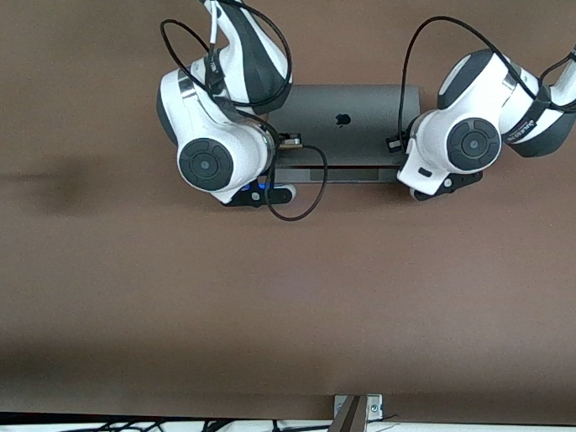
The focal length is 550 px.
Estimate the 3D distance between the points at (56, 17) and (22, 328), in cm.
66.2
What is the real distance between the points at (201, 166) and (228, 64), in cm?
13.4
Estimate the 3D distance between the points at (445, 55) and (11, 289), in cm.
97.2
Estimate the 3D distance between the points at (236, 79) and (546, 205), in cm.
67.5
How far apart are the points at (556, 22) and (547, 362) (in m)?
0.71
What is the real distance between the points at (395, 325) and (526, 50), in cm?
64.4
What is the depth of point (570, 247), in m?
1.05
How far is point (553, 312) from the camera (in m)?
1.01
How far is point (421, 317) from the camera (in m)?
1.01
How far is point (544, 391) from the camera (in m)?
0.97
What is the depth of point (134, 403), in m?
0.96
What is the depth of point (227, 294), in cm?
102.7
